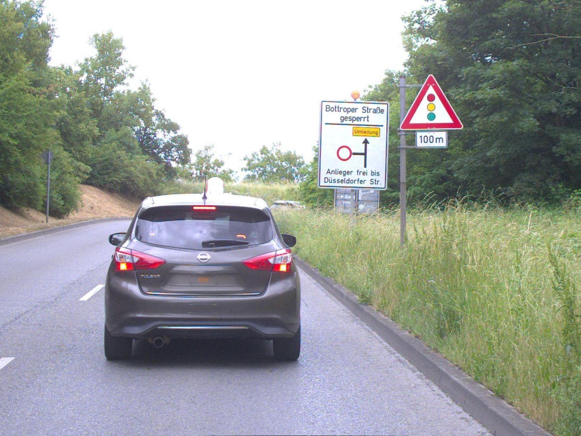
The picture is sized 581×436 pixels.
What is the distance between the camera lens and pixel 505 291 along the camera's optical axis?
11.1 meters

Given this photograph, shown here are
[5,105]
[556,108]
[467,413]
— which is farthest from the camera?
[5,105]

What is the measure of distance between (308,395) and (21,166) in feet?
105

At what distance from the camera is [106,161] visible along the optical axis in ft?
251

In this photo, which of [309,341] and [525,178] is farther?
[525,178]

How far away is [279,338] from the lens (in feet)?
35.1

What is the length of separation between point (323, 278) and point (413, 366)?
11838 millimetres

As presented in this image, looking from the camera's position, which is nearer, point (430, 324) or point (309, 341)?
point (430, 324)

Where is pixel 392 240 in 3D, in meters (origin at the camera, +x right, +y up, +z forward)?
(1.46, -0.32, 17.72)

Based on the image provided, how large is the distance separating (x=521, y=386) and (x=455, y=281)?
3117 mm

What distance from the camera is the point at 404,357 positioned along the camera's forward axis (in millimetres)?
11877

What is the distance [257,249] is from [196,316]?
0.83 m

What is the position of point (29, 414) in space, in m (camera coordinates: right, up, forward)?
(-1.80, -1.35, 8.60)

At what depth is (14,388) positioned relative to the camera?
9.72 metres

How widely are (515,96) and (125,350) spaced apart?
24476mm

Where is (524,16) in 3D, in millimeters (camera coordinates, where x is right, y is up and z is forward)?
(6803, 5806, 36097)

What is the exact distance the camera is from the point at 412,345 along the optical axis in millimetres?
11933

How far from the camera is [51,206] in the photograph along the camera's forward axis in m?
48.7

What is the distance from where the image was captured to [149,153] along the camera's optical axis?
79537 mm

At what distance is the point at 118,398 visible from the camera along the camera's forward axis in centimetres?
936

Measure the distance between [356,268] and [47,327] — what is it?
6.61 meters

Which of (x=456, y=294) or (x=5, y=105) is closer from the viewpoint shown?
(x=456, y=294)

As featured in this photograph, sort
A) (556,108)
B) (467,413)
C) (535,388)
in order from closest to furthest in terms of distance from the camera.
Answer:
1. (535,388)
2. (467,413)
3. (556,108)
